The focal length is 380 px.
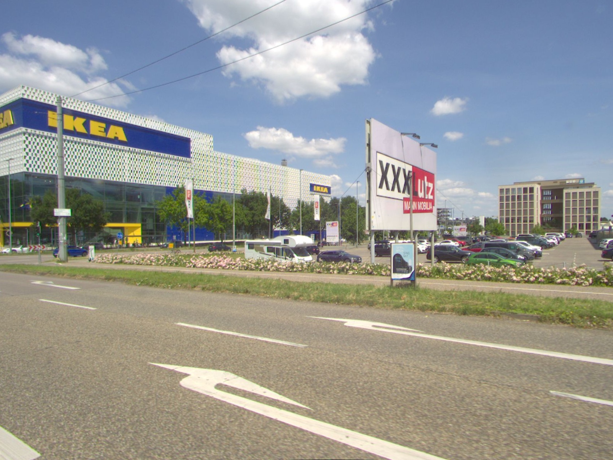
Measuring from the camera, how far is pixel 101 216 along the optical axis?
7438cm

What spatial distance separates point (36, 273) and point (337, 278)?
15175 millimetres

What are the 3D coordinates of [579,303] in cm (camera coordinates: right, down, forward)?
(543, 139, 712)

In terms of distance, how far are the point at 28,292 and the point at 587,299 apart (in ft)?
49.8

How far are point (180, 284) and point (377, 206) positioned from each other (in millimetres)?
7878

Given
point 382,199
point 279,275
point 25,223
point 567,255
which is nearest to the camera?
point 279,275

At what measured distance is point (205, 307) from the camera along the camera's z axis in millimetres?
8761

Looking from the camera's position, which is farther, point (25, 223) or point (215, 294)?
point (25, 223)

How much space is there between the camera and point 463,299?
25.4ft

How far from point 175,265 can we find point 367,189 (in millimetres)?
12043

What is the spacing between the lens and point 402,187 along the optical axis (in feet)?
55.6

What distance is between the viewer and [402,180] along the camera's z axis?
17.0m

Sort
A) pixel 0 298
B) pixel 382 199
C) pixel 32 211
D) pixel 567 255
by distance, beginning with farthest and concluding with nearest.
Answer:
pixel 32 211
pixel 567 255
pixel 382 199
pixel 0 298

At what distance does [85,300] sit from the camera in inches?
398

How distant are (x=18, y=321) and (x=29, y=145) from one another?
9246cm

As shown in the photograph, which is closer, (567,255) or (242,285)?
(242,285)

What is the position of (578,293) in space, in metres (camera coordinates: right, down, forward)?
(6.69, 1.50, 8.80)

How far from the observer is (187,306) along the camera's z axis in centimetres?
900

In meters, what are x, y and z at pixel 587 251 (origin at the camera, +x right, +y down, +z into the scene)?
(39.02, 2.82, 49.72)

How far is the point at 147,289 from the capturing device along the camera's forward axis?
1226cm

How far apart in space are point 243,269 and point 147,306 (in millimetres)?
9299

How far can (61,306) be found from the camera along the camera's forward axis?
30.3 feet
